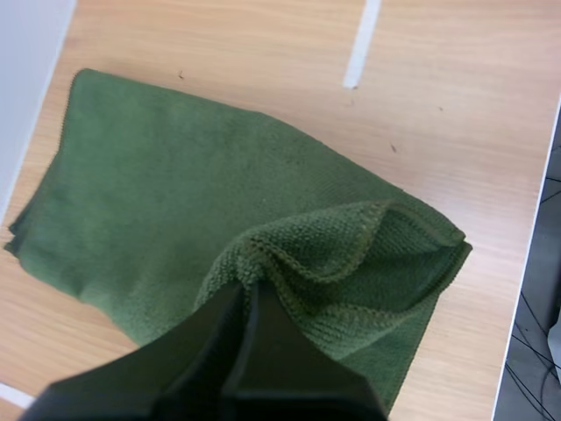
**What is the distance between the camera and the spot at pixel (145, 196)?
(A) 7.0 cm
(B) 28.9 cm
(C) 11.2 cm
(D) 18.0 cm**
B

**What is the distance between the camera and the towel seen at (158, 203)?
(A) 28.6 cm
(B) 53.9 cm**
A

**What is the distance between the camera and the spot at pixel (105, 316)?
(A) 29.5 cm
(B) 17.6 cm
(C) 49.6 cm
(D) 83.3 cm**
A

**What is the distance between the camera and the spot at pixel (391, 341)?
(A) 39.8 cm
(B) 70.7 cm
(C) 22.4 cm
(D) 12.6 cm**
C

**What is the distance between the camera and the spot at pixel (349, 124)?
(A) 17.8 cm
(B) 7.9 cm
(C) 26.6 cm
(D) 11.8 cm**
C

